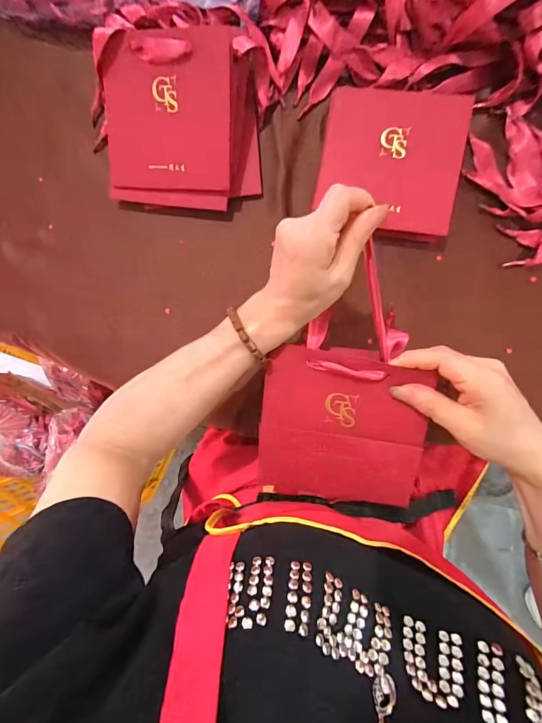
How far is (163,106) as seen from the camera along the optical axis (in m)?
0.365

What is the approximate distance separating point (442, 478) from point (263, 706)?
0.437 metres

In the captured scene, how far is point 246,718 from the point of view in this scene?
135mm

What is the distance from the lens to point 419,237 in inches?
14.63

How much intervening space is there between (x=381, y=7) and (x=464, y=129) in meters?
0.156

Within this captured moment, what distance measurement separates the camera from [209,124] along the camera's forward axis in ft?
1.195

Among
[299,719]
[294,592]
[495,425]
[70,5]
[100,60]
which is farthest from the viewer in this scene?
[70,5]

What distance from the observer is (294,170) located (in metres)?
0.403

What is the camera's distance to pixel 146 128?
14.82 inches

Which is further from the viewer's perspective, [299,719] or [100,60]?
[100,60]

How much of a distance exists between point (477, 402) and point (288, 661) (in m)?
0.194

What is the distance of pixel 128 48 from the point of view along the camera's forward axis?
348mm

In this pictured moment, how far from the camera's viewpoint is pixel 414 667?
175 millimetres

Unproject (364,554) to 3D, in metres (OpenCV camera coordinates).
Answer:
(0.058, 0.119, 0.215)

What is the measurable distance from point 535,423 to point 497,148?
31.4 centimetres

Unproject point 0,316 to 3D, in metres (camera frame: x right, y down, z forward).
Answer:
(-0.340, -0.056, 0.437)

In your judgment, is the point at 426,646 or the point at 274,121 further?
the point at 274,121

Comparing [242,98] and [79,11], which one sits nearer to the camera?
[242,98]

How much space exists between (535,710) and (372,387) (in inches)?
7.61

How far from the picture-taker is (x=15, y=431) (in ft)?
2.466

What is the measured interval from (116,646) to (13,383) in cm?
86.4

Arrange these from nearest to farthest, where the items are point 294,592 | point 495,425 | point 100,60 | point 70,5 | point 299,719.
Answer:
point 299,719 < point 294,592 < point 495,425 < point 100,60 < point 70,5

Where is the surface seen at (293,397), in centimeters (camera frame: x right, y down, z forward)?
(2.0, 3.1, 30.7)
